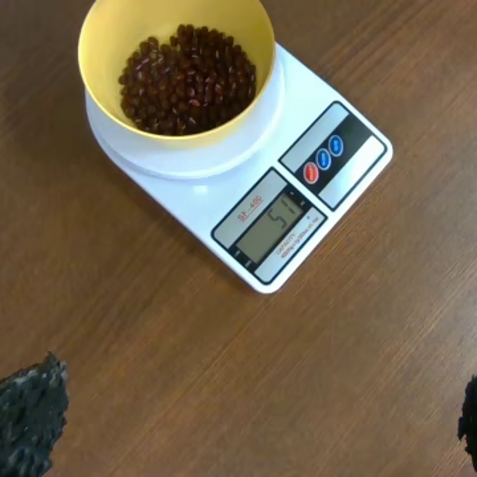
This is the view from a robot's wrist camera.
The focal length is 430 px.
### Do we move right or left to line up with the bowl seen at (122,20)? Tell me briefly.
Confirmed: left.

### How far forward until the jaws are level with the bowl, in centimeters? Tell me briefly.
About 24.6 centimeters along the axis.

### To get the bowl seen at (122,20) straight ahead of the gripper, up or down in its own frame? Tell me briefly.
You'd move up.

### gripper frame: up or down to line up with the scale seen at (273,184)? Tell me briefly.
You'd move down.

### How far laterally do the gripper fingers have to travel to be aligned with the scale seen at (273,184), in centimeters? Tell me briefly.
For the scale: 0.1 centimeters right.

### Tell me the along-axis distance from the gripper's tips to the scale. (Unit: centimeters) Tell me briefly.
It's 22.7 centimeters.

